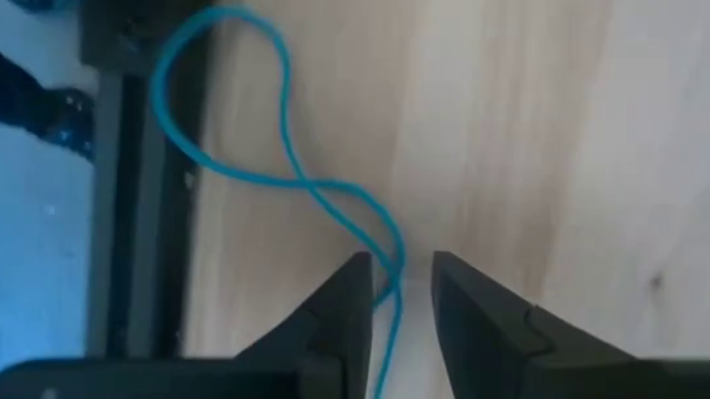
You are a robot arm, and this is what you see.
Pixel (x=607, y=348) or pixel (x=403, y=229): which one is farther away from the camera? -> pixel (x=403, y=229)
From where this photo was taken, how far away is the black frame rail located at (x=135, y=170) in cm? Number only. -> 10.5
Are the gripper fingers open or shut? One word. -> Open
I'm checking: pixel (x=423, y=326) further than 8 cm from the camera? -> yep
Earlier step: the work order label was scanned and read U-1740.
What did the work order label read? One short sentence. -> The work order label read U-1740.
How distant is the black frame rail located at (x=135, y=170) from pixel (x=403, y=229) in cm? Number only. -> 6.9
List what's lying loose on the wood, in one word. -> Cord
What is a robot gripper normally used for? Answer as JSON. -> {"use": "grasping and holding objects"}
